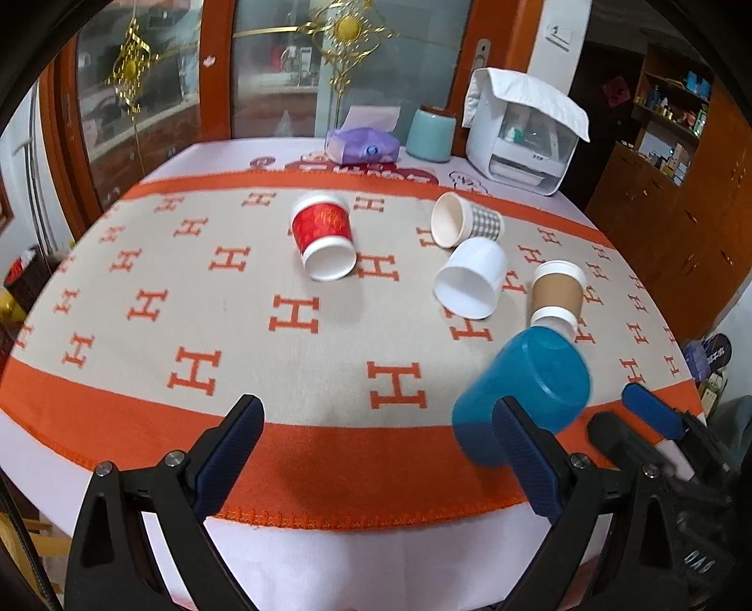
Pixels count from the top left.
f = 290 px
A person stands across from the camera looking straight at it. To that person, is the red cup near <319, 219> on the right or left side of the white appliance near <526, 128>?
Right.
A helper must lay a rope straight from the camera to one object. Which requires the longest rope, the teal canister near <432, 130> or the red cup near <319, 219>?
The teal canister.
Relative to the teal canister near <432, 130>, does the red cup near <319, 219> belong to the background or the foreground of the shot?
The foreground.
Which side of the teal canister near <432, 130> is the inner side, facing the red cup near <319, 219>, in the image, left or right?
Left.
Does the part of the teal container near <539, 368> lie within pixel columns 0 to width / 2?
No.
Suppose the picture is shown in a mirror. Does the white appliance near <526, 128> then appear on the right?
No.
